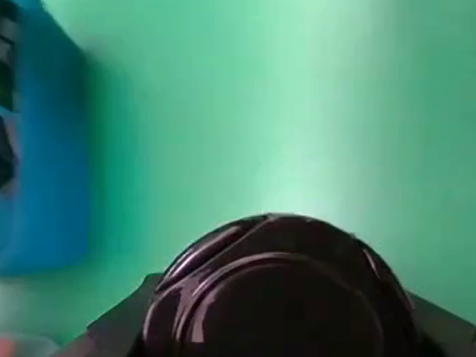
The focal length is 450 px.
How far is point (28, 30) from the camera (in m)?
0.272
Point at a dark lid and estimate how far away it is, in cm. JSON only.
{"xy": [280, 332], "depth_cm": 6.9}
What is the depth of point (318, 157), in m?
0.259
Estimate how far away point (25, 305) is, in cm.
31.5
